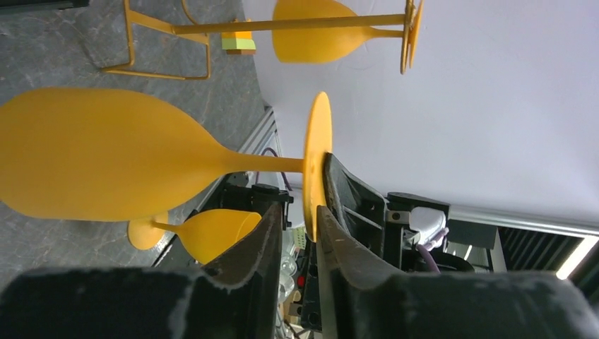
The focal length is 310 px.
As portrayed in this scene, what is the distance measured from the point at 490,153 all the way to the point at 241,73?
2.019 feet

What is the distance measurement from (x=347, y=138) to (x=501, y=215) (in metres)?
0.467

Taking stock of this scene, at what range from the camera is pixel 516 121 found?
66.8 cm

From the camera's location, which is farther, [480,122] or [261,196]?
[480,122]

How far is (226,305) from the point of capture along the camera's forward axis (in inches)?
1.84

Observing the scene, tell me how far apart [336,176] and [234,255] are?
0.109 metres

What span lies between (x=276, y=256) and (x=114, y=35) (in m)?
0.377

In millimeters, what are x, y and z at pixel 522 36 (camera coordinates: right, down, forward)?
(409, -252, 566)

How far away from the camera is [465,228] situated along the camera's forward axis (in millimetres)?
972

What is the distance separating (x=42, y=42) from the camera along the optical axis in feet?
0.951

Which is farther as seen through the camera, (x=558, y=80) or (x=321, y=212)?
(x=558, y=80)

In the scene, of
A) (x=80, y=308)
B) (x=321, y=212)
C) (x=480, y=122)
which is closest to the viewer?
(x=80, y=308)

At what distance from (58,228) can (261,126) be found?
509mm

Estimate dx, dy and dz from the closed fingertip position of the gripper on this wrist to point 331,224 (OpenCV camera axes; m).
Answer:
(0.012, 0.001, -0.036)

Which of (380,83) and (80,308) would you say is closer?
(80,308)

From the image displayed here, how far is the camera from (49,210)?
0.163 meters

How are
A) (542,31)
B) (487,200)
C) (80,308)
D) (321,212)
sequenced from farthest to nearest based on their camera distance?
(487,200) > (542,31) > (321,212) > (80,308)

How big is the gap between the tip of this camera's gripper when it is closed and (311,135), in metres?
0.036

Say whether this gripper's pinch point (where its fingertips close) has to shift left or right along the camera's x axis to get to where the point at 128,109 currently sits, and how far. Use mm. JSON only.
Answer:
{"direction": "left", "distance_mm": 90}

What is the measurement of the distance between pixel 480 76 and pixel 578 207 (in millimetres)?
452

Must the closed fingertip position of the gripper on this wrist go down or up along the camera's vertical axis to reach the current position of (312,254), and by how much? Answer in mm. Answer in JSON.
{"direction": "down", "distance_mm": 39}

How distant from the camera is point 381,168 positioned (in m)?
0.858

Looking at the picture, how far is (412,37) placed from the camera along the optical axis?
0.313m

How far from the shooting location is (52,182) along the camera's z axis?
0.492 feet

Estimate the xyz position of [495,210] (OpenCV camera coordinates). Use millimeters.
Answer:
(527, 109, 835)

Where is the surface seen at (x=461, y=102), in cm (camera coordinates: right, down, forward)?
(35.1, -15.1, 67.7)

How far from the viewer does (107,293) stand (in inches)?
1.24
